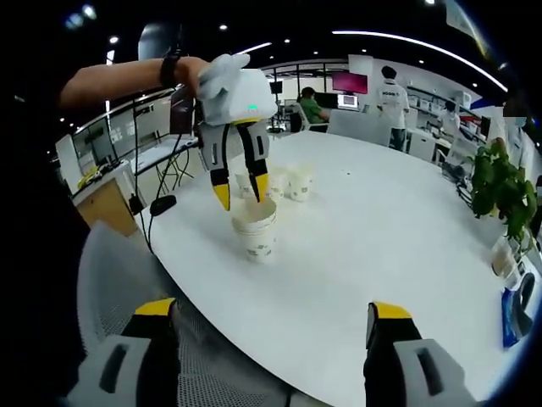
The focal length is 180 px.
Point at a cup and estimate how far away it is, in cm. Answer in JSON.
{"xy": [255, 228], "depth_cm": 25.8}
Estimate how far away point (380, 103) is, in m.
1.675
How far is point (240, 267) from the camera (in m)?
0.317
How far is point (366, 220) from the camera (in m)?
0.391
